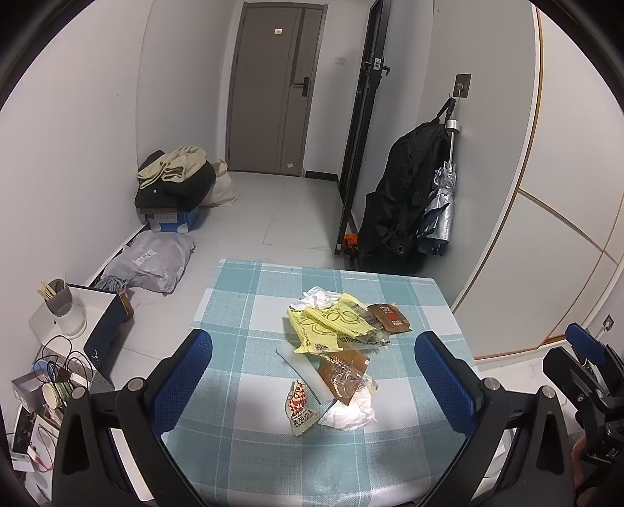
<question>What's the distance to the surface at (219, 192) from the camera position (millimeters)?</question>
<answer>Approx. 1495 millimeters.</answer>
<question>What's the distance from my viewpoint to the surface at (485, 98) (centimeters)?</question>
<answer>Approx. 32.4 centimeters.</answer>
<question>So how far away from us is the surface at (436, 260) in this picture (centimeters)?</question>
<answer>Approx. 56.7 centimeters.</answer>
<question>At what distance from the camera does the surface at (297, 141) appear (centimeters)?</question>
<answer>Approx. 223.5 centimeters.</answer>
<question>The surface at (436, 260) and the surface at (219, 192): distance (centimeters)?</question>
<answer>Approx. 141.0 centimeters.</answer>
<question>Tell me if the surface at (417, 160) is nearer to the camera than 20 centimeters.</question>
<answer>No.</answer>
